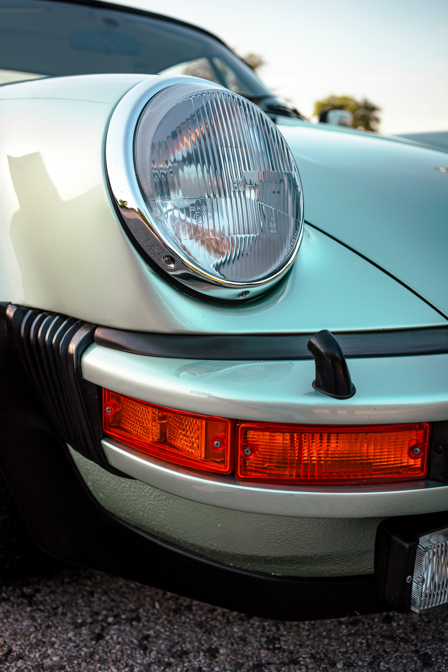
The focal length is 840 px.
Query: The headlight lens seen at (218, 184) length?
1: 194 mm 2: 106 mm
Result: 1
Query: 470 mm wide hole, the chrome headlight ring seen at (242, 194) pass or not
1: Yes 2: No
Result: 1
Query: Looking at this picture, how long is the amber turn signal lens seen at (331, 451)?
1: 77 mm 2: 163 mm 3: 112 mm
Result: 2
